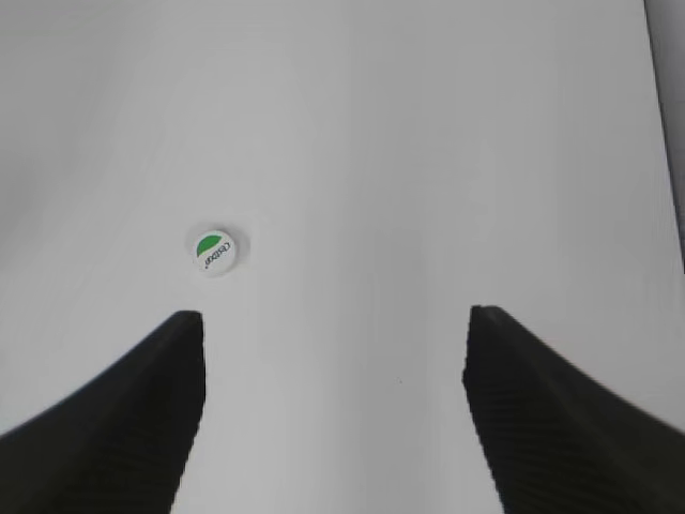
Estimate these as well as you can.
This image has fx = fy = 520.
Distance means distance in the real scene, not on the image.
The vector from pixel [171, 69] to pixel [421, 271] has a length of 233mm.
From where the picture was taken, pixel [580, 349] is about 374mm away.
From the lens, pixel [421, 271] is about 375mm away.
